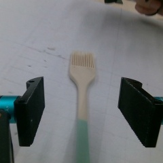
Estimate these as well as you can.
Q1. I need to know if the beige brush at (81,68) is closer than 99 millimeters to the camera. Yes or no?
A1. No.

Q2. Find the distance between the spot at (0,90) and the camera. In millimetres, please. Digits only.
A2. 148

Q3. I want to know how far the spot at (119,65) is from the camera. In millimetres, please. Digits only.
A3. 211

